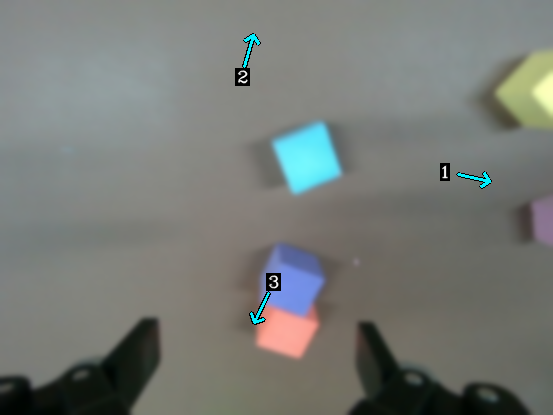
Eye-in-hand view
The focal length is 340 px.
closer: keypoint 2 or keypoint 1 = keypoint 2
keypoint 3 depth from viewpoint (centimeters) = 49.5
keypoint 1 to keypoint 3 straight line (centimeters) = 38.5
